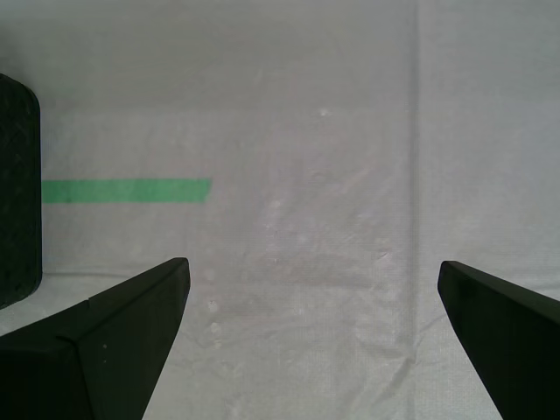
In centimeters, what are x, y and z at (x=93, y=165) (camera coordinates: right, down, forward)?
(-15.7, -3.7, 27.2)

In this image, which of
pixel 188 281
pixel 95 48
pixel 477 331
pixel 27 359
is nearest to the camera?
pixel 27 359

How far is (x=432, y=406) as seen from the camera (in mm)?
278

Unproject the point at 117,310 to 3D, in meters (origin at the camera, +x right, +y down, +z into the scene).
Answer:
(-0.035, 0.020, 0.069)

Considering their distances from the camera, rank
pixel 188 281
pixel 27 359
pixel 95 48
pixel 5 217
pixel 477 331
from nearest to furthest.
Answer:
pixel 27 359 < pixel 477 331 < pixel 188 281 < pixel 5 217 < pixel 95 48

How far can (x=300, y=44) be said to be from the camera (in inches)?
10.39

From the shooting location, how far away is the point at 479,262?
0.270m

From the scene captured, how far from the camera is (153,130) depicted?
0.270m

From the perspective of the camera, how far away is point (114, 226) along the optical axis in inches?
10.81

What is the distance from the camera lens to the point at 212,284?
275mm

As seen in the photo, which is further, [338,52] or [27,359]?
[338,52]

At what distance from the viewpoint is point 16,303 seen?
27.9cm

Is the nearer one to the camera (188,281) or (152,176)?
(188,281)

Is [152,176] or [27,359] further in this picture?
[152,176]

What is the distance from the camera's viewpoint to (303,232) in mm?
272

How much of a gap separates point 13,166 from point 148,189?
94mm

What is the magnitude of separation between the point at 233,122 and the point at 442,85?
0.167 m

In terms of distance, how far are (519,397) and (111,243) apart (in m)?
0.281

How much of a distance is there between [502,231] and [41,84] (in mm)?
390

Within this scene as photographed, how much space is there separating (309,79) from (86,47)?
0.181 metres

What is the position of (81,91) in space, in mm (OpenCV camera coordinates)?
(-165, -97, 269)

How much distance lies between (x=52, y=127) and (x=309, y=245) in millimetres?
230

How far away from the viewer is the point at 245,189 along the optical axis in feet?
0.888
